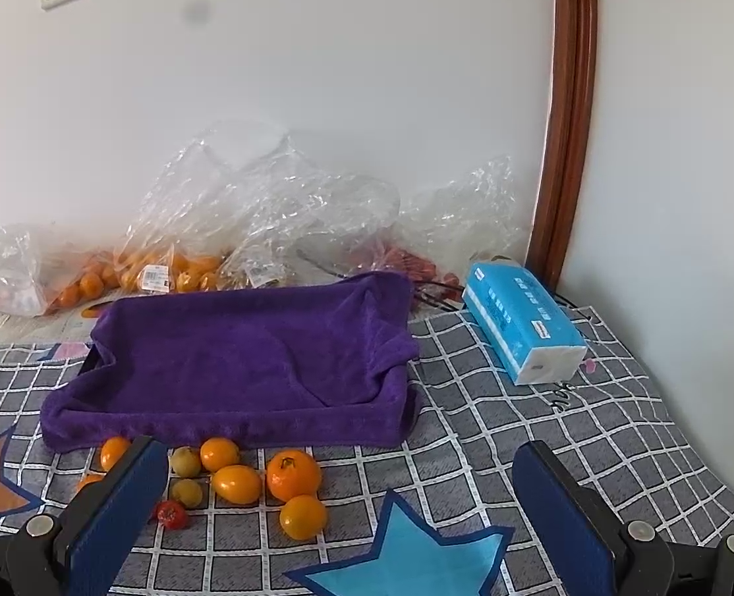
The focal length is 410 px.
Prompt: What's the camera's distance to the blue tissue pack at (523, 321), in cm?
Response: 40.5

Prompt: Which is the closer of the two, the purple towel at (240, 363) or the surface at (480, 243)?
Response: purple towel at (240, 363)

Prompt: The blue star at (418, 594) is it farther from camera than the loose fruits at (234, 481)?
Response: no

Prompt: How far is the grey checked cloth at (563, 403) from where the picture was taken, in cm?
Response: 37.8

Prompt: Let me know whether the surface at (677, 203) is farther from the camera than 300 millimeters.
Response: yes

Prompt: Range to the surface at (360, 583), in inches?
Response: 9.0

